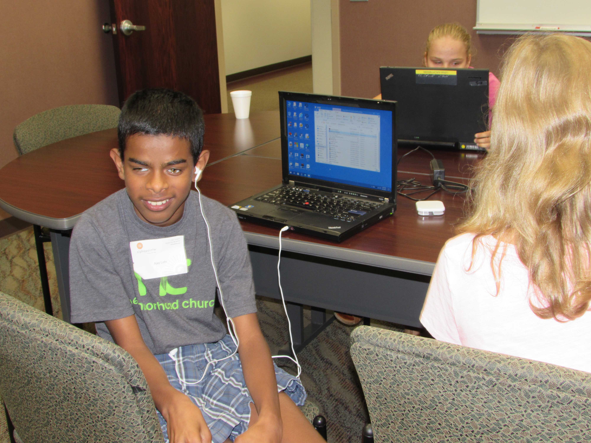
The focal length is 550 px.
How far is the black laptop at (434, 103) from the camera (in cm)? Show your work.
Edge pixels: (382, 97), (488, 97)
Actual size ≈ 34.7 cm
Size in the image = 488 - 382 = 106 px
Depth = focal length * actual size / size in the image = 550 * 34.7 / 106 = 180.0 cm
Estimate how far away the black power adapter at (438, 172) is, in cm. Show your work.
Edge pixels: (435, 158), (439, 186)
Actual size ≈ 8.1 cm
Size in the image = sqrt((439 - 435)^2 + (186 - 158)^2) = 28 px
Depth = focal length * actual size / size in the image = 550 * 8.1 / 28 = 159.1 cm
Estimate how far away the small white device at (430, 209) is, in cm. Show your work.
Edge pixels: (416, 208), (444, 207)
Actual size ≈ 7.1 cm
Size in the image = sqrt((444 - 416)^2 + (208 - 207)^2) = 28 px
Depth = focal length * actual size / size in the image = 550 * 7.1 / 28 = 139.5 cm
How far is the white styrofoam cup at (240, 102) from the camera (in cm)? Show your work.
Edge pixels: (241, 90), (241, 118)
Actual size ≈ 13.0 cm
Size in the image = 118 - 90 = 28 px
Depth = focal length * actual size / size in the image = 550 * 13.0 / 28 = 255.4 cm
